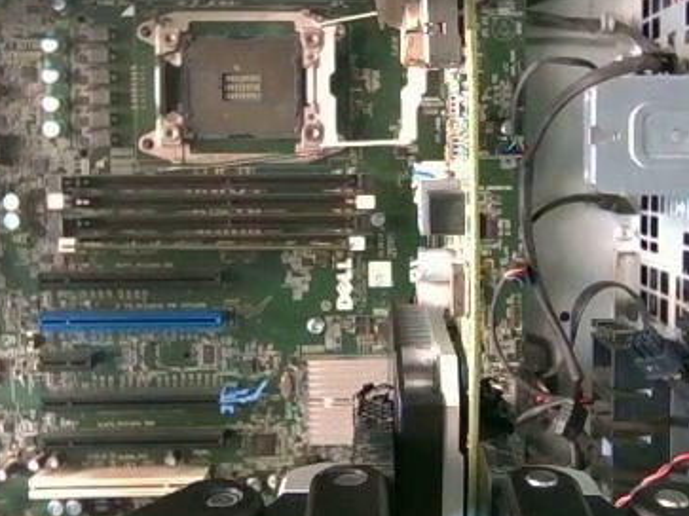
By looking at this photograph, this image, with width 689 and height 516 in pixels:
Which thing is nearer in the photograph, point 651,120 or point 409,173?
point 651,120

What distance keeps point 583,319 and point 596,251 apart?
1.46 inches

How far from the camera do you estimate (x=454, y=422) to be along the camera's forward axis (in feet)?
0.424

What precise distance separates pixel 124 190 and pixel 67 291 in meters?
0.059

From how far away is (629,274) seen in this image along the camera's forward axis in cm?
39.4

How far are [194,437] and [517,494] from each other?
31.0 cm

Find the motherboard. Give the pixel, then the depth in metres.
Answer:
[361,274], 0.384 metres

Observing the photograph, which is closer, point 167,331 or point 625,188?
point 625,188

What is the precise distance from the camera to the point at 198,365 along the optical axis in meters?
0.391

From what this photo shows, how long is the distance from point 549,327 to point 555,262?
0.034 meters

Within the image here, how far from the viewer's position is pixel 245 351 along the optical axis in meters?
0.390

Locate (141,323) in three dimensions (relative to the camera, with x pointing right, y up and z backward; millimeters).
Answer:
(-100, -32, -381)

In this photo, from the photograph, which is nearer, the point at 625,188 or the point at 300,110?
the point at 625,188

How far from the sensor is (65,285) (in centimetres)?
38.0

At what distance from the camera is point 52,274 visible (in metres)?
0.382

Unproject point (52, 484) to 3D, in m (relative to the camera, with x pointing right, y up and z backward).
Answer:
(-0.143, -0.111, -0.387)

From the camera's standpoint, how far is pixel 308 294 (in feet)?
1.266

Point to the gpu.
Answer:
[443,306]

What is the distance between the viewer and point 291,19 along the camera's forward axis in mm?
368
